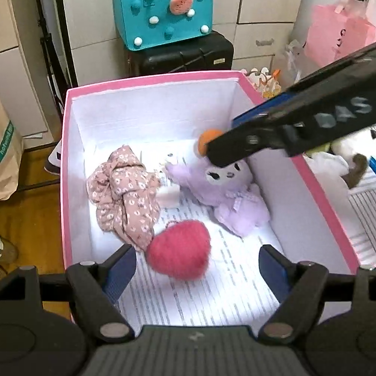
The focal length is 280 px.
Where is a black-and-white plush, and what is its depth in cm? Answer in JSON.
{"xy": [354, 156], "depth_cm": 32.7}
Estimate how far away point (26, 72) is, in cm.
87.3
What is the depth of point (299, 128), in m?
0.098
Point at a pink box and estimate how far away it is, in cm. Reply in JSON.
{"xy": [64, 178], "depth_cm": 19.9}
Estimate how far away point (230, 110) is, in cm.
34.0
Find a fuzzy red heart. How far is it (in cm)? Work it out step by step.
Location: (181, 253)
Opposite edges: (146, 250), (210, 250)
Size in pixels = 210 − 146 = 64 px
True size ≈ 5.9 cm
Distance from the camera = focal length × true size ÷ size in pixels = 280 × 5.9 ÷ 64 = 25.8 cm
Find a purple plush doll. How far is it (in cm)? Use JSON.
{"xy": [229, 193], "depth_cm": 28.6}
